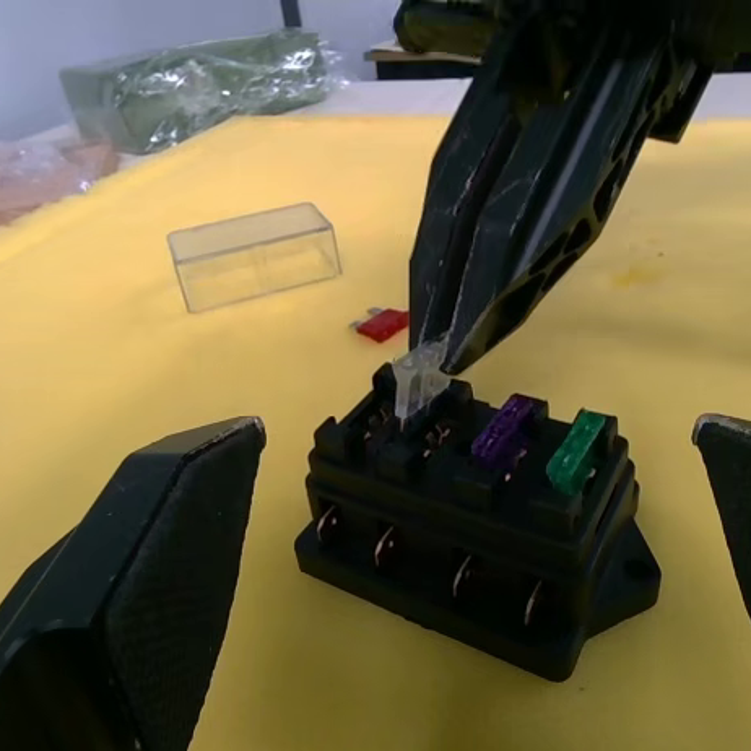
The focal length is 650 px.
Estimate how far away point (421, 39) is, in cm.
16.7
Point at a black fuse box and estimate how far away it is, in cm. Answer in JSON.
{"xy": [516, 568], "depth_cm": 12.1}
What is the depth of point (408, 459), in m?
0.126
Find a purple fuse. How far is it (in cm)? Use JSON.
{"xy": [498, 446], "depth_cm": 12.5}
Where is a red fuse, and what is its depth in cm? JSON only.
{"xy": [386, 324], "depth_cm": 23.5}
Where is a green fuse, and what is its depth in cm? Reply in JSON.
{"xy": [571, 464], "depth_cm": 12.0}
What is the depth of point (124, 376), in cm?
23.5
